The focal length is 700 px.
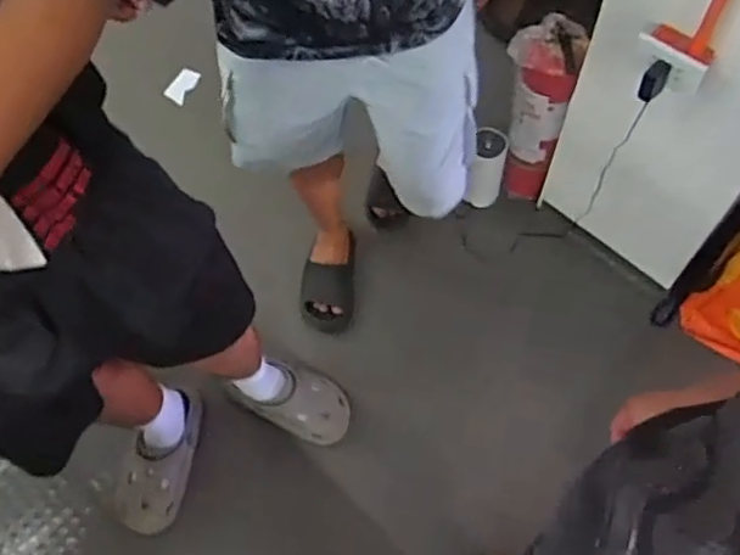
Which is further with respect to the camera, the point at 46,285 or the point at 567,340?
the point at 567,340

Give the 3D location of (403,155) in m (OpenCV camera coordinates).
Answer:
(0.052, -0.189, 1.075)

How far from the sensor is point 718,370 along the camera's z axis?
151.8 centimetres

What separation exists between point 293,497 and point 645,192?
0.928 m

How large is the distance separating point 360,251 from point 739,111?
818mm

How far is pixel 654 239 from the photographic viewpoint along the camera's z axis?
1425 mm

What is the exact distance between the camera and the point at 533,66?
135.9cm

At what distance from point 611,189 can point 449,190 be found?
1.237 feet

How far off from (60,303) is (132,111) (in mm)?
1324

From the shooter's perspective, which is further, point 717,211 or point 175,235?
point 717,211

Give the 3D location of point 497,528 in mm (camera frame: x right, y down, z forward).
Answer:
(267, 528, 1462)

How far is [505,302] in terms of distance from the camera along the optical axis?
1.643 metres

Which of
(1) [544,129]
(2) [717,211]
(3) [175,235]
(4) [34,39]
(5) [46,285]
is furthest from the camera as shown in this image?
(1) [544,129]

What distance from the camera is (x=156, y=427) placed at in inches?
53.38

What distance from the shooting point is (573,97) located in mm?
1397

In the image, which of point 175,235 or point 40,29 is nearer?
point 40,29

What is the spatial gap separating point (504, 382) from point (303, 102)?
841 mm

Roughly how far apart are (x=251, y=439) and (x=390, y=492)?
12.48 inches

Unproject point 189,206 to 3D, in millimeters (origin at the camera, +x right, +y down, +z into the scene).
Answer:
(-211, -83, 811)

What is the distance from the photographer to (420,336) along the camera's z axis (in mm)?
1629

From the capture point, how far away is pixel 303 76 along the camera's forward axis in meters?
1.038

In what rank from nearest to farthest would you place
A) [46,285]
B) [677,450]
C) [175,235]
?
1. [677,450]
2. [46,285]
3. [175,235]

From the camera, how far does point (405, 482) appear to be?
4.941 feet
